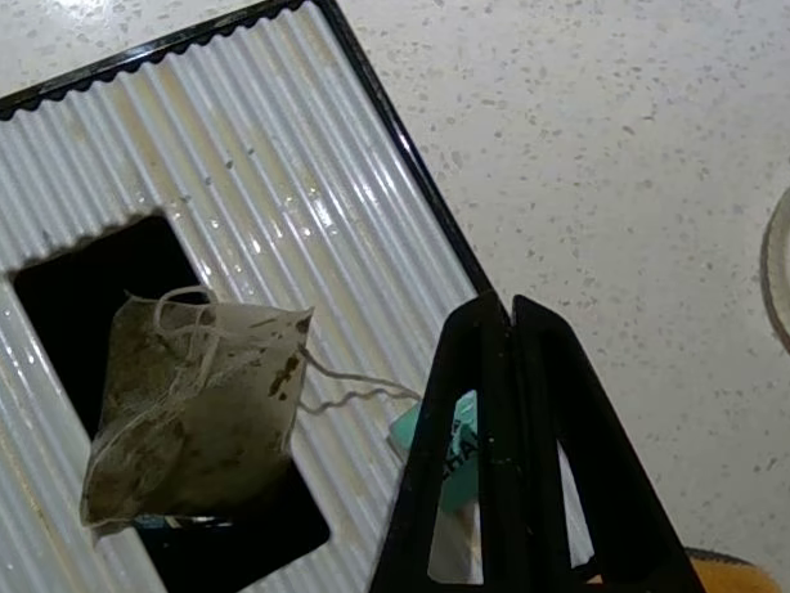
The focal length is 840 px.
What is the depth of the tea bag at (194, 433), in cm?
14.8
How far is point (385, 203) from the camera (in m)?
0.166
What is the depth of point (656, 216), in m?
0.348
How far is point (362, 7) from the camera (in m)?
0.334
